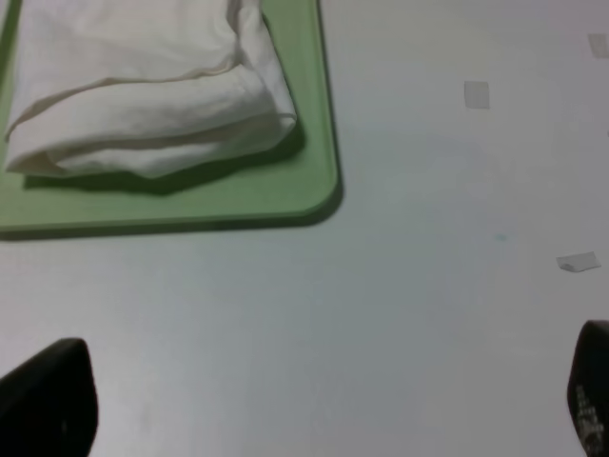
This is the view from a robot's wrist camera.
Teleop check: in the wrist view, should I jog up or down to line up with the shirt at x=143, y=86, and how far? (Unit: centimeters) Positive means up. +1.4
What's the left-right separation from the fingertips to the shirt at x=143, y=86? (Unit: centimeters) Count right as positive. -11.1
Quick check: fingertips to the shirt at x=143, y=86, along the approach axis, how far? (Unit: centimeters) 28.7
